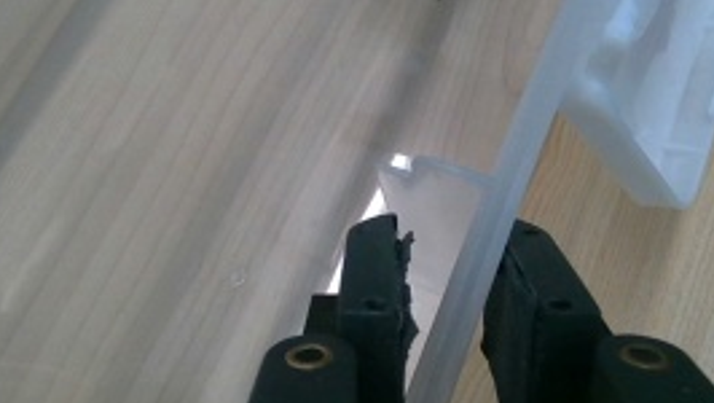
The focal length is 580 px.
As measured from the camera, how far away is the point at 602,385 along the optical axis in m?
0.066

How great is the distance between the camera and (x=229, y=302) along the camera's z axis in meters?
0.180

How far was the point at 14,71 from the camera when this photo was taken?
220 millimetres

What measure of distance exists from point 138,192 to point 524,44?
13.9 cm

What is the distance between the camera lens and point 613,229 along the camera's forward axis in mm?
172

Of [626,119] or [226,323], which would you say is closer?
[626,119]

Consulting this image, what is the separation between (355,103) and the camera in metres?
0.197

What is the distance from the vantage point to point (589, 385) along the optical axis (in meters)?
0.074

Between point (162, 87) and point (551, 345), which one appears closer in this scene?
point (551, 345)

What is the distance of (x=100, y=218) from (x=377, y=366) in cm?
14.9

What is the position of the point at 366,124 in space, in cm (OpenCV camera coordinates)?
(0.3, -2.5, 19.4)

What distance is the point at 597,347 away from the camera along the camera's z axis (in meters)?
0.071

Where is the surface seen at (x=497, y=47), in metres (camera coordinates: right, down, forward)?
(0.048, -0.052, 0.197)

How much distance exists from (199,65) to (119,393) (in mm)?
113

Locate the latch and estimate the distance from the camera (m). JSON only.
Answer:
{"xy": [661, 57], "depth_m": 0.105}

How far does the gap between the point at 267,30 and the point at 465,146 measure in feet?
0.273

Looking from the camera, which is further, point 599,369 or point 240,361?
point 240,361

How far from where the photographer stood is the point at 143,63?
0.701 ft
